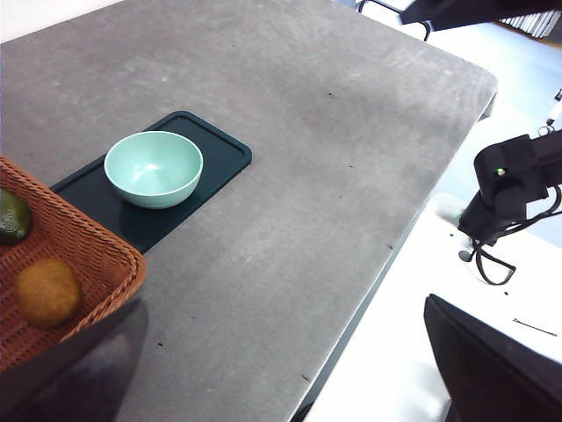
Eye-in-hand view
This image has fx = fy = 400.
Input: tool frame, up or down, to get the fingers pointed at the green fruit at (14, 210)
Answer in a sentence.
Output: To aim directly at the green fruit at (14, 210), the end effector must shift, in its own frame, down.
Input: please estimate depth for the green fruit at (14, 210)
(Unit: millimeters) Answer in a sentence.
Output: The depth of the green fruit at (14, 210) is 443 millimetres.
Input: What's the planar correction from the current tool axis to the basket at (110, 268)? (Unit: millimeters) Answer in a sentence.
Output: The in-plane displacement from the gripper axis to the basket at (110, 268) amounts to 196 millimetres to the left and 141 millimetres down.
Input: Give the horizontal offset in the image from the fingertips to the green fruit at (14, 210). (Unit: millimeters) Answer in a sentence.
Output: To be in line with the green fruit at (14, 210), the fingertips should slide 304 millimetres to the left.
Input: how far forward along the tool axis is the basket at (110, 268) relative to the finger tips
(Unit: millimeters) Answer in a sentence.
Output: The approach depth from the fingertips to the basket at (110, 268) is about 284 millimetres.
